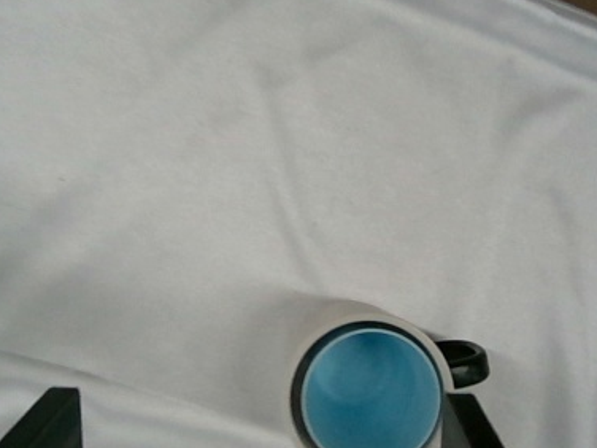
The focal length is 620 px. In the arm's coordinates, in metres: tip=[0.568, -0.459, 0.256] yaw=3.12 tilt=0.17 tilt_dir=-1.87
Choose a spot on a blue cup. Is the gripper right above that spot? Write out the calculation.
Blue cup: pixel (365, 394)
Where the gripper would land: (270, 308)
Offset right in the picture ≈ 0.062 m
Offset up in the picture ≈ -0.056 m
Picture right, in the arm's axes = (cos(yaw), sin(yaw)) = (cos(3.12), sin(3.12)) = (-1.000, 0.022)
Picture up, in the arm's axes = (-sin(yaw), cos(yaw)) = (-0.022, -1.000)
Move = offset right · picture right + offset up · picture up = 0.062 · (-1.000, 0.022) + (-0.056) · (-0.022, -1.000) = (-0.061, 0.057) m
Goal = tip + move = (0.568, -0.459) + (-0.061, 0.057) = (0.507, -0.402) m
Distance to move = √((-0.061)² + 0.057²) = 0.083 m
Lined up (within 0.02 m)? 0.083 ≥ 0.02, so no
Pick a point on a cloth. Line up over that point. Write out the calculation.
Cloth: pixel (129, 105)
Where the gripper would land: (270, 308)
Offset right in the picture ≈ -0.097 m
Offset up in the picture ≈ 0.141 m
Picture right, in the arm's axes = (cos(yaw), sin(yaw)) = (cos(3.12), sin(3.12)) = (-1.000, 0.022)
Picture up, in the arm's axes = (-sin(yaw), cos(yaw)) = (-0.022, -1.000)
Move = offset right · picture right + offset up · picture up = -0.097 · (-1.000, 0.022) + 0.141 · (-0.022, -1.000) = (0.094, -0.143) m
Goal = tip + move = (0.568, -0.459) + (0.094, -0.143) = (0.662, -0.602) m
Distance to move = √(0.094² + (-0.143)²) = 0.171 m
Already lined up (within 0.02 m)? 0.171 ≥ 0.02, so no
